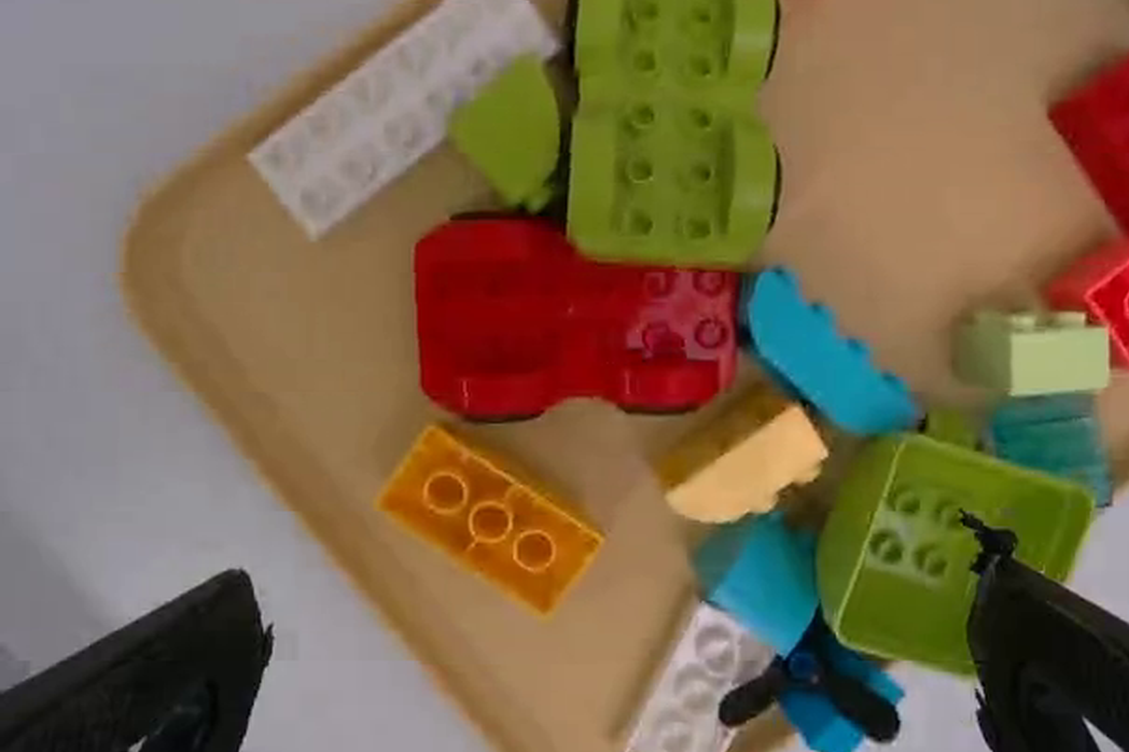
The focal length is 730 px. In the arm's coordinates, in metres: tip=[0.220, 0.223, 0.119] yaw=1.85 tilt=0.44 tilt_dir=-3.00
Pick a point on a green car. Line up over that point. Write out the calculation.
Green car: at (672, 99)
Where the gripper would land: (587, 433)
Offset right in the image ≈ 0.023 m
Offset up in the image ≈ 0.099 m
Image right, in the arm's axes = (cos(yaw), sin(yaw)) = (cos(1.85), sin(1.85)) = (-0.276, 0.961)
Image up, in the arm's axes = (-sin(yaw), cos(yaw)) = (-0.961, -0.276)
Move = offset right * image right + offset up * image up = 0.023 * (-0.276, 0.961) + 0.099 * (-0.961, -0.276) = (-0.101, -0.005) m
New position = tip + move = (0.220, 0.223) + (-0.101, -0.005) = (0.119, 0.218) m
Length of the move = sqrt((-0.101)^2 + (-0.005)^2) = 0.101 m
Lined up already (within 0.02 m)? 0.101 >= 0.02, so no
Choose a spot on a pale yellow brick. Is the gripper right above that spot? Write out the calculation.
Pale yellow brick: at (741, 456)
Where the gripper would land: (587, 433)
Offset right in the image ≈ 0.045 m
Offset up in the image ≈ -0.003 m
Image right, in the arm's axes = (cos(yaw), sin(yaw)) = (cos(1.85), sin(1.85)) = (-0.276, 0.961)
Image up, in the arm's axes = (-sin(yaw), cos(yaw)) = (-0.961, -0.276)
Move = offset right * image right + offset up * image up = 0.045 * (-0.276, 0.961) + (-0.003) * (-0.961, -0.276) = (-0.010, 0.044) m
New position = tip + move = (0.220, 0.223) + (-0.010, 0.044) = (0.210, 0.267) m
Length of the move = sqrt((-0.010)^2 + 0.044^2) = 0.045 m
Lined up (within 0.02 m)? 0.045 >= 0.02, so no
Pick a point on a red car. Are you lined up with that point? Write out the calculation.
Red car: at (493, 316)
Where the gripper would land: (587, 433)
Offset right in the image ≈ -0.027 m
Offset up in the image ≈ 0.039 m
Image right, in the arm's axes = (cos(yaw), sin(yaw)) = (cos(1.85), sin(1.85)) = (-0.276, 0.961)
Image up, in the arm's axes = (-sin(yaw), cos(yaw)) = (-0.961, -0.276)
Move = offset right * image right + offset up * image up = -0.027 * (-0.276, 0.961) + 0.039 * (-0.961, -0.276) = (-0.030, -0.037) m
New position = tip + move = (0.220, 0.223) + (-0.030, -0.037) = (0.190, 0.186) m
Length of the move = sqrt((-0.030)^2 + (-0.037)^2) = 0.048 m
Lined up (within 0.02 m)? 0.048 >= 0.02, so no
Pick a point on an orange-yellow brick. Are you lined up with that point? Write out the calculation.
Orange-yellow brick: at (489, 517)
Where the gripper would land: (587, 433)
Offset right in the image ≈ -0.030 m
Offset up in the image ≈ -0.022 m
Image right, in the arm's axes = (cos(yaw), sin(yaw)) = (cos(1.85), sin(1.85)) = (-0.276, 0.961)
Image up, in the arm's axes = (-sin(yaw), cos(yaw)) = (-0.961, -0.276)
Move = offset right * image right + offset up * image up = -0.030 * (-0.276, 0.961) + (-0.022) * (-0.961, -0.276) = (0.029, -0.023) m
New position = tip + move = (0.220, 0.223) + (0.029, -0.023) = (0.249, 0.200) m
Length of the move = sqrt(0.029^2 + (-0.023)^2) = 0.037 m
Lined up (within 0.02 m)? 0.037 >= 0.02, so no
